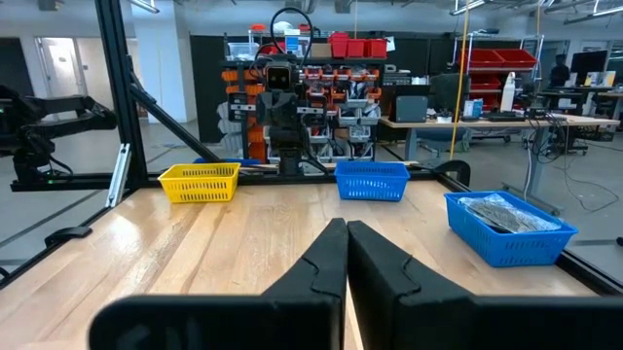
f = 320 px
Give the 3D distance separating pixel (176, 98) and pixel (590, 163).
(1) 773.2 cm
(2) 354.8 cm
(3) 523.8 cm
3
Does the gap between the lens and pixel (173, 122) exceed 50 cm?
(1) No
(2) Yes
2
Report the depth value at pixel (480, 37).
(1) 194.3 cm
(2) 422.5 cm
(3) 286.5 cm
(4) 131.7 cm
2
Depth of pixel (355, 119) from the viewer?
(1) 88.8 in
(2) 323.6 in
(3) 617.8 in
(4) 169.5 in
1
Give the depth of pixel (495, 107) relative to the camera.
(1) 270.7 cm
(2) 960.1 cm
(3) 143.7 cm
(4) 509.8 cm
1
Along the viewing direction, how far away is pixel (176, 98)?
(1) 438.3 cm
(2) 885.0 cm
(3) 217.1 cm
1
